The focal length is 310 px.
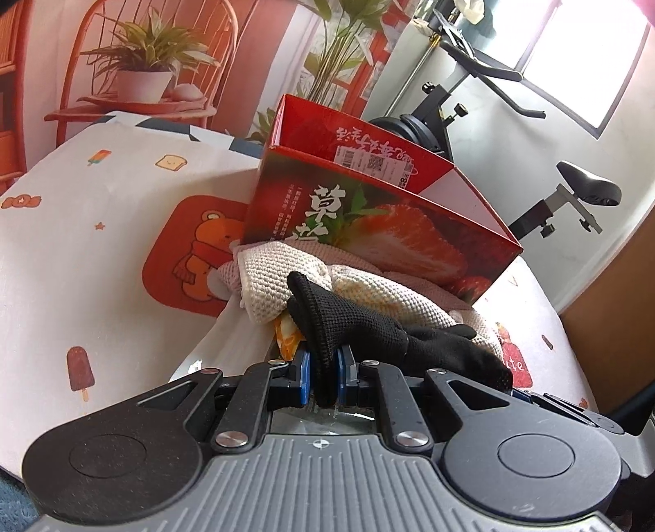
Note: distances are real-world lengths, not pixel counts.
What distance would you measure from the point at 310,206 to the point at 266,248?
51mm

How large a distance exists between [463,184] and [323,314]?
1.187 ft

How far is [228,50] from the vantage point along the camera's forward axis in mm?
528

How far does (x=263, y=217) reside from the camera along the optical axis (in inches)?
9.62

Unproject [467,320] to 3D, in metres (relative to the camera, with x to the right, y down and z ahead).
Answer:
(0.155, 0.045, 0.297)

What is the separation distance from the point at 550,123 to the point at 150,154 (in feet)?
3.975

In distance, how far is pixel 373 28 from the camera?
0.625 m

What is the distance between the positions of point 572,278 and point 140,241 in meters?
1.225

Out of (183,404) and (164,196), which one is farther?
(164,196)

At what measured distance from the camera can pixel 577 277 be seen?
2.664 feet

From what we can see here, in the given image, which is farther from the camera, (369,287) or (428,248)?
(428,248)

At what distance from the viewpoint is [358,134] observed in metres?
0.388

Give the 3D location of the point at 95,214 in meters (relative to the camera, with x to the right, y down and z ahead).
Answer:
(-0.230, -0.065, 0.242)

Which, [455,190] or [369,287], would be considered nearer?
[369,287]

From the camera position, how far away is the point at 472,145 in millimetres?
1041

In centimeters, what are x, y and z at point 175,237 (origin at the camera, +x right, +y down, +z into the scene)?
(-14.1, -3.9, 27.0)

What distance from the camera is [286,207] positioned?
0.239 meters

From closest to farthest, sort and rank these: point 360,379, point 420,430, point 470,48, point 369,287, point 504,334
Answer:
point 420,430, point 360,379, point 369,287, point 504,334, point 470,48

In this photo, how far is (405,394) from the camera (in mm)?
79

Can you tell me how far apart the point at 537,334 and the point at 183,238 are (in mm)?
525

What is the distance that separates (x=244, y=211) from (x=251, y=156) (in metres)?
0.160

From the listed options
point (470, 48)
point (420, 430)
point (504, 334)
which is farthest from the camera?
point (470, 48)

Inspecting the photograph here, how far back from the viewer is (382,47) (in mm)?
685
